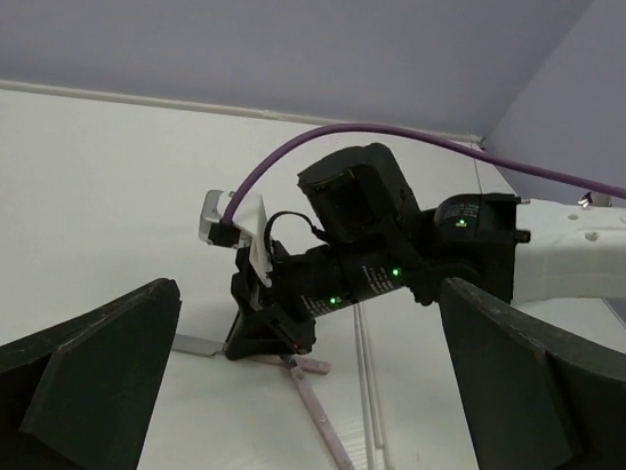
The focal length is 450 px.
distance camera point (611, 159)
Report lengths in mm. about 804 millimeters
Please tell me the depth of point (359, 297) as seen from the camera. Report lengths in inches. about 14.5 inches
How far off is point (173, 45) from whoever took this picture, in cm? about 66.4 centimeters
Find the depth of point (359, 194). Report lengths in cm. about 32.3 centimeters
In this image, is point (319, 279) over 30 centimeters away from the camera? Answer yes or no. yes
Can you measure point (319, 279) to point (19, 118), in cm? about 46.4 centimeters
